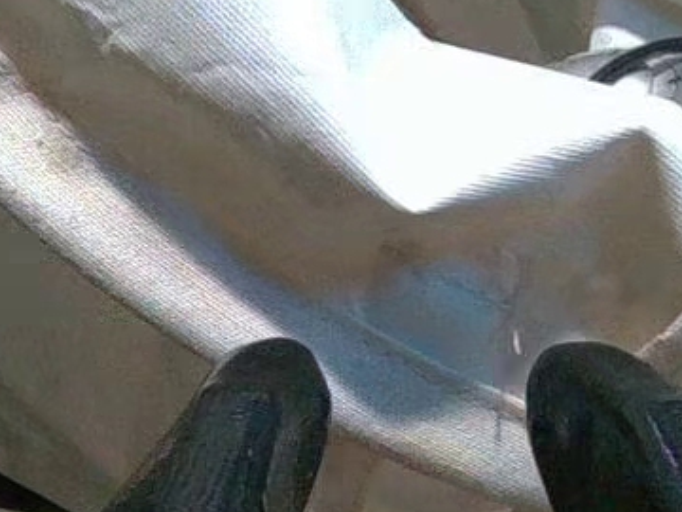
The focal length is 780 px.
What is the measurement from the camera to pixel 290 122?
107mm

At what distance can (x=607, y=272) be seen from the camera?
4.72 inches

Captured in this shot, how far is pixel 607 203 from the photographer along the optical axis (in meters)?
0.111

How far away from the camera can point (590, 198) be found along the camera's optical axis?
111 mm

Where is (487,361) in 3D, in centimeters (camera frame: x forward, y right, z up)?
(12.9, 2.5, -1.8)

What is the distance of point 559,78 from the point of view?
0.375 feet

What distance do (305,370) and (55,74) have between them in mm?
67

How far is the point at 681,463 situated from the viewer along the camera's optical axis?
0.067 meters

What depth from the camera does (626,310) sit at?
12.1cm

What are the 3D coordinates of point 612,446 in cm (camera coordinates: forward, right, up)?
(7.5, 2.7, -1.9)

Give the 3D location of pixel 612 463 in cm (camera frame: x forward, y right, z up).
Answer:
(7.4, 2.7, -2.0)

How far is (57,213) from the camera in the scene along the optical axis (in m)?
0.131

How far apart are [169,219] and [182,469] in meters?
0.068

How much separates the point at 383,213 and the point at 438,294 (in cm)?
2.1

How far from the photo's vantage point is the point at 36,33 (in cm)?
12.3

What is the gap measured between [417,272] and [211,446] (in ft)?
0.200
